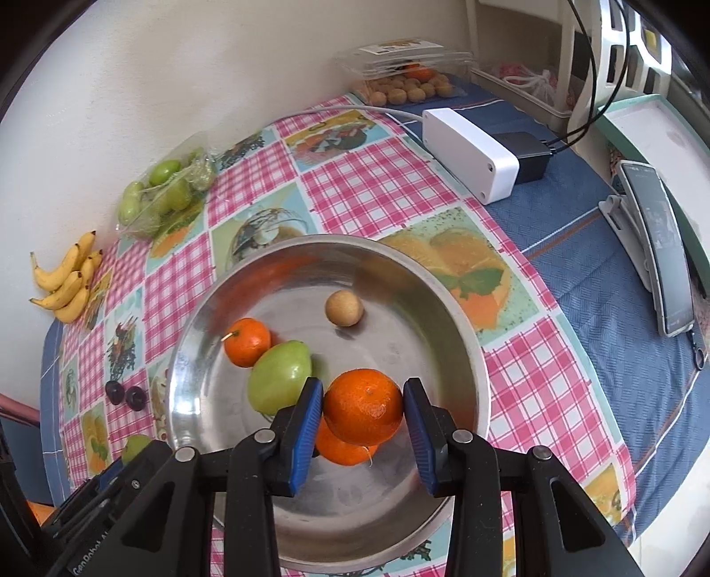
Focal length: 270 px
1. Depth estimate for the spot at (328, 110), please. Tell me briefly.
0.328 m.
2. The spot at (240, 496) is how far from the camera? Tell me briefly.
About 0.049 m from the camera.
3. Find the real distance, not the image one, between the spot at (447, 284) and the spot at (374, 218). Answer in a sentence.
It's about 0.089 m.
4. Which is nearer in depth, the spot at (529, 164) or the spot at (323, 173)? Answer in a sentence.
It's the spot at (529, 164).
5. Is the spot at (302, 210) or the spot at (447, 284) the nearer one? Answer in a sentence.
It looks like the spot at (447, 284) is nearer.
6. distance from camera to the spot at (374, 218)? Tell me briefly.
Close to 0.232 m.
7. dist the spot at (529, 164) to the spot at (240, 496)? Tell me briefly.
roughly 0.298 m
